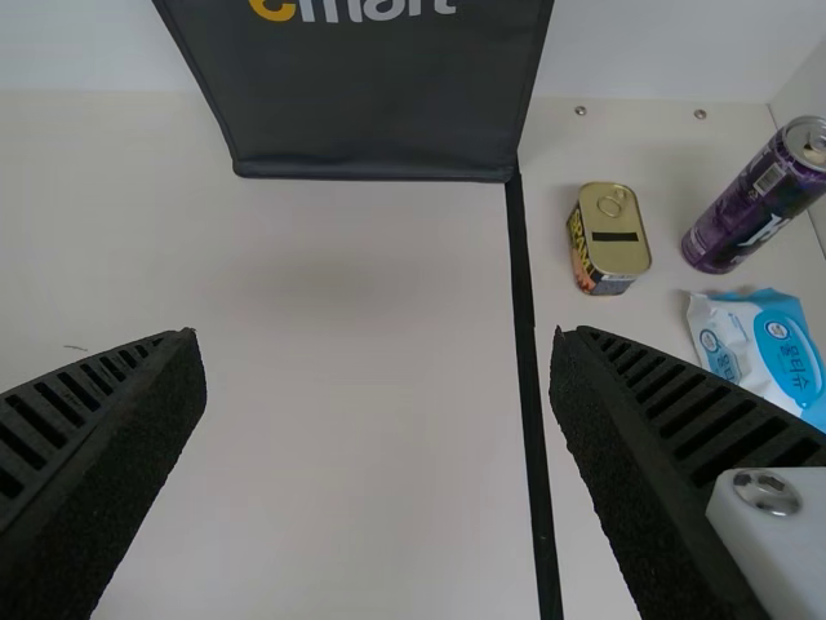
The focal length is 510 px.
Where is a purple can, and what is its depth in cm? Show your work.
Pixel: (760, 196)
Edges: (739, 173), (788, 222)
Size in the image = sqrt((788 - 739)**2 + (222 - 173)**2) = 69 px
Real size ~ 5.5 cm
Depth = focal length * real size / size in the image = 510 * 5.5 / 69 = 40.7 cm
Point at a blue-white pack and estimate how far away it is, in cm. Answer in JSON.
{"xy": [762, 346], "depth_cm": 40.8}
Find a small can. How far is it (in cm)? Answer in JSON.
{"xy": [609, 238], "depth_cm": 46.0}
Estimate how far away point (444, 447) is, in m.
0.42
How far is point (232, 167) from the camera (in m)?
0.54
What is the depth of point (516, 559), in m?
0.39
